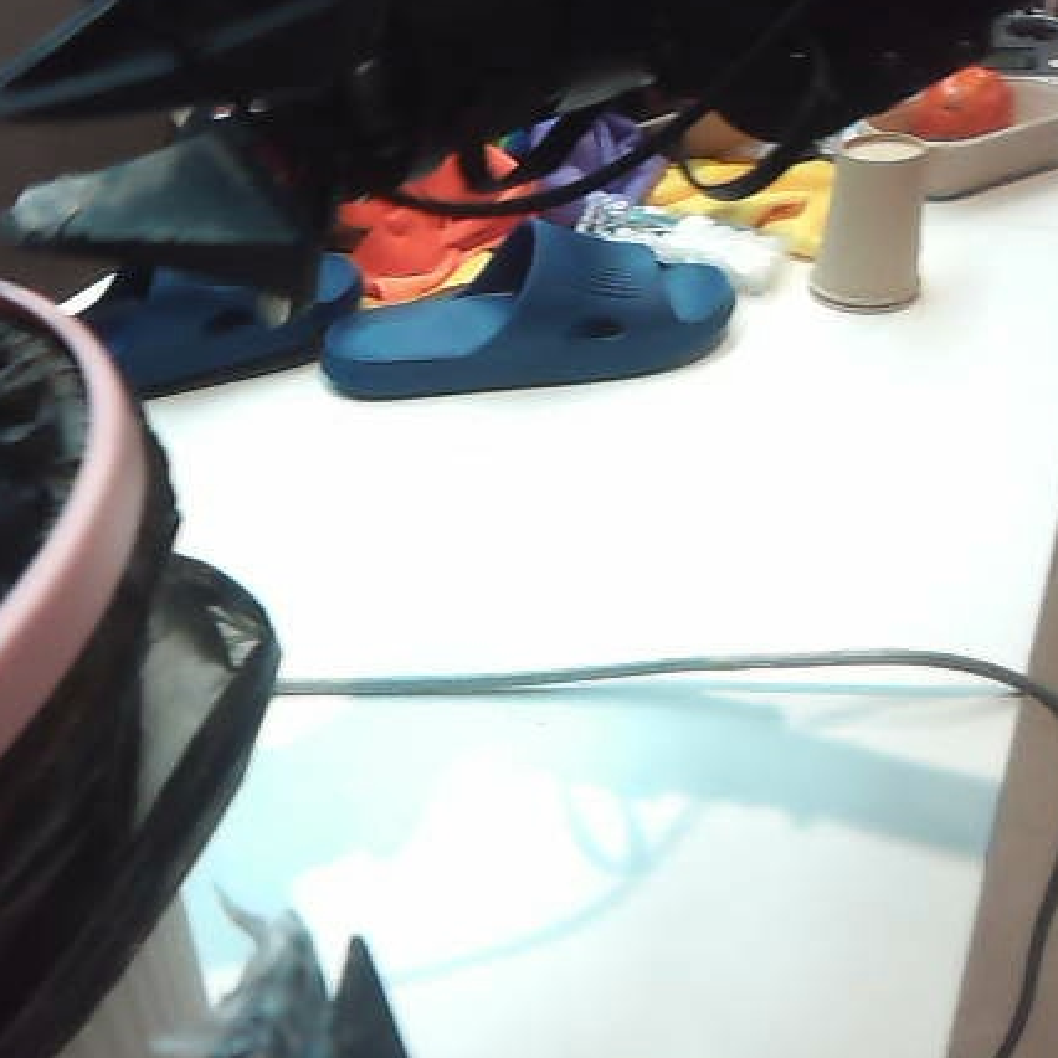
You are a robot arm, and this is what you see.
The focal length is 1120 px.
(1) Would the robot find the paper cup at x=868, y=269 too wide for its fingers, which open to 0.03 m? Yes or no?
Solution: yes
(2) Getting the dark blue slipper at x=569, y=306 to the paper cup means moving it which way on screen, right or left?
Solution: right
